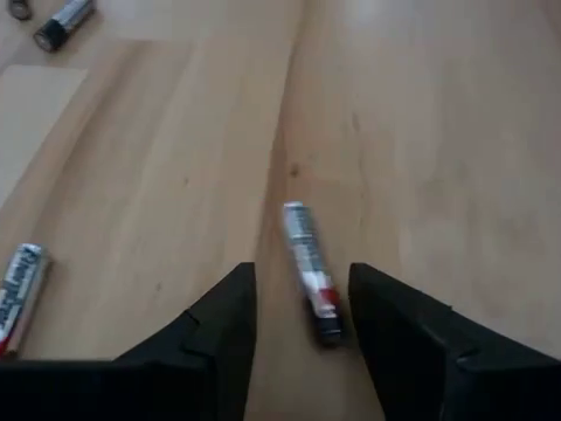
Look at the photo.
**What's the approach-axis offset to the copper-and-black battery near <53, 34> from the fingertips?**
Roughly 10.5 centimetres ahead of the tips.

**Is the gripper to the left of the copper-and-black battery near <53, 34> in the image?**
no

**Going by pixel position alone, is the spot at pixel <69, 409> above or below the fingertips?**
In the picture, the spot at pixel <69, 409> is below the fingertips.

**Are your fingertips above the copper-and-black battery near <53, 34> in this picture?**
No.

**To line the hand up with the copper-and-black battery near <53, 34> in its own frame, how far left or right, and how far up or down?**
Move the gripper 11.5 centimetres left and 7.5 centimetres up.

